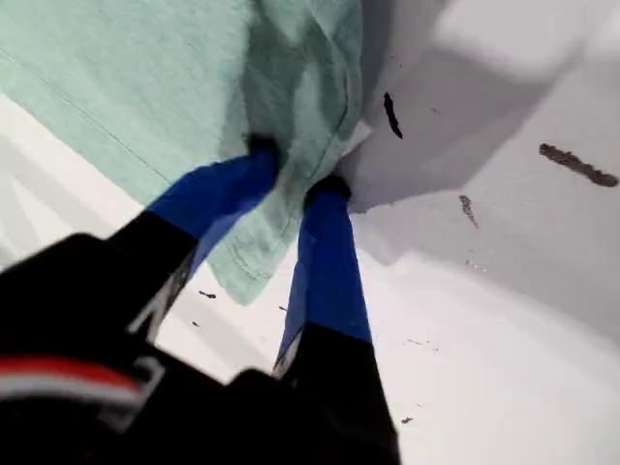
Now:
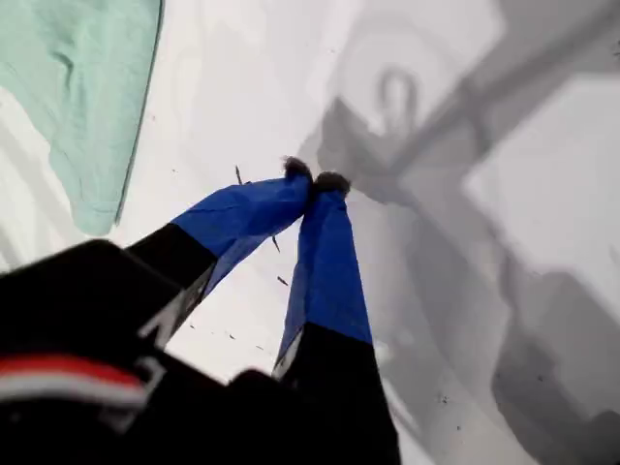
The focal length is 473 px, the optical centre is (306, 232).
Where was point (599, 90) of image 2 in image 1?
out of view
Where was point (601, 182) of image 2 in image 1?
out of view
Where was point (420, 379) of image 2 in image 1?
out of view
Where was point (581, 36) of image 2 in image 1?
out of view
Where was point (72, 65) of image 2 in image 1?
out of view
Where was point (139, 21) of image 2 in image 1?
out of view
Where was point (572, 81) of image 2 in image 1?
out of view
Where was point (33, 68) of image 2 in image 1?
out of view
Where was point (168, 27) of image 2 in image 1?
out of view
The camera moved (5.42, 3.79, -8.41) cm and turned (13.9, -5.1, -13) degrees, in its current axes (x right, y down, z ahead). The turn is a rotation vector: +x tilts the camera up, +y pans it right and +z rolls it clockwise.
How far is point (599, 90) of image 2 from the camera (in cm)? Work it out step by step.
In image 1: out of view, so can't triangulate
Estimated depth ≈ 14.1 cm
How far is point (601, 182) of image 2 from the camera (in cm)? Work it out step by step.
In image 1: out of view, so can't triangulate
Estimated depth ≈ 14.6 cm
